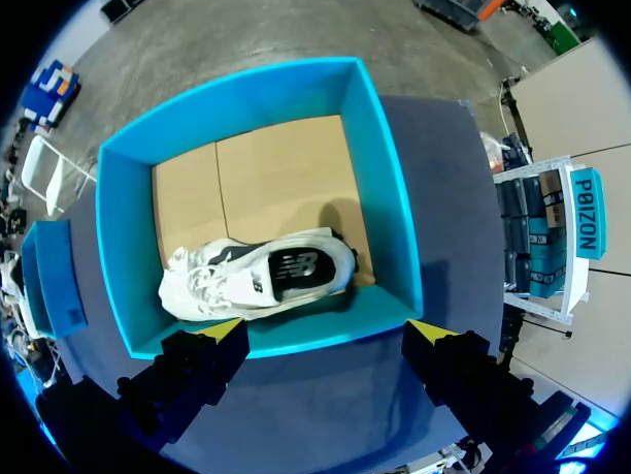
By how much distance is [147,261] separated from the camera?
277 mm

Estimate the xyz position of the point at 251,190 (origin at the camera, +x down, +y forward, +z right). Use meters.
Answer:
(-0.072, 0.320, -0.100)

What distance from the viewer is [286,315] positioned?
273 mm

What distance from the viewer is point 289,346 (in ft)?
0.618

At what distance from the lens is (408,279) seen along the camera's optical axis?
0.204 meters

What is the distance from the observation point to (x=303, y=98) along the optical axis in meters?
0.259

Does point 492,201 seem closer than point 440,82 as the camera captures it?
Yes

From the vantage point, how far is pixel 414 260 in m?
0.194

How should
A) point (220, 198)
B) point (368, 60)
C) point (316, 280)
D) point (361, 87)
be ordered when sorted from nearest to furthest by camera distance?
point (361, 87) < point (316, 280) < point (220, 198) < point (368, 60)

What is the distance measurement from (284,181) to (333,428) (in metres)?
0.499

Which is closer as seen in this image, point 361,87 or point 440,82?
point 361,87

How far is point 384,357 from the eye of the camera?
1.088 ft

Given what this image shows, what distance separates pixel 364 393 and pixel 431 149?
1.577 feet

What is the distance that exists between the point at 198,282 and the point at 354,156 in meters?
0.274

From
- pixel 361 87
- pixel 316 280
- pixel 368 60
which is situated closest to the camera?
pixel 361 87

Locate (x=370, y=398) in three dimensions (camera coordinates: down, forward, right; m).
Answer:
(0.317, 0.332, 0.105)

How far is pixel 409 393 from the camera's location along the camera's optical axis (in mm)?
335

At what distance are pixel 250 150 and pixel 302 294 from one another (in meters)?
0.237

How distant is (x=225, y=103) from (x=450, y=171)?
0.387 m

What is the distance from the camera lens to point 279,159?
0.320m

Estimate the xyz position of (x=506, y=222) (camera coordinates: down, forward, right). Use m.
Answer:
(-0.100, 0.930, 1.147)

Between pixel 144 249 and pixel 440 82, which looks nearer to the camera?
pixel 144 249

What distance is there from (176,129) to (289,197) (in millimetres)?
205
